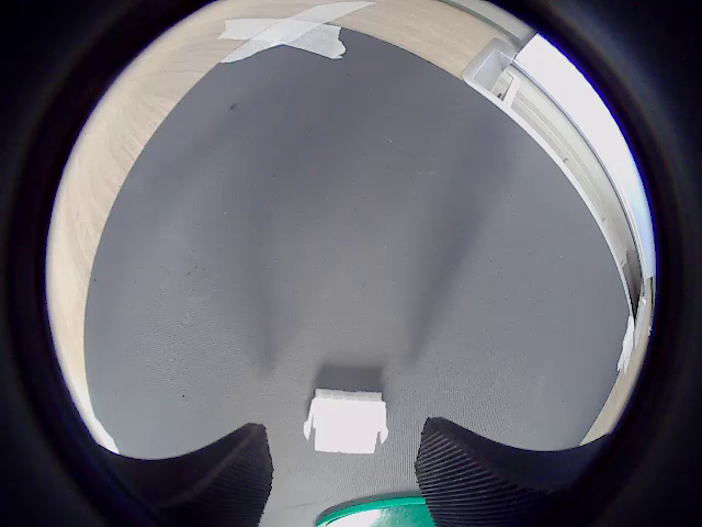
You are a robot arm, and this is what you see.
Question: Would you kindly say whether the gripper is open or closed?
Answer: It is open.

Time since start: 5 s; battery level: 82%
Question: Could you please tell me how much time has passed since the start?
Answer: 5 seconds have passed since the start.

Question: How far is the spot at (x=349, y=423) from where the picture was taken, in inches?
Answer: 3.8 inches

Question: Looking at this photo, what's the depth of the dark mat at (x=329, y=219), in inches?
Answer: 4.2 inches

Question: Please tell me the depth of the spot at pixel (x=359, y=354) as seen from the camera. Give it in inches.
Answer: 4.2 inches

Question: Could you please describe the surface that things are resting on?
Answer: Things are resting on a dark grey mat laid over a light wood-look surface.

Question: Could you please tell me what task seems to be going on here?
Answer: The gripper seems to be about to pick up a small white plastic piece.

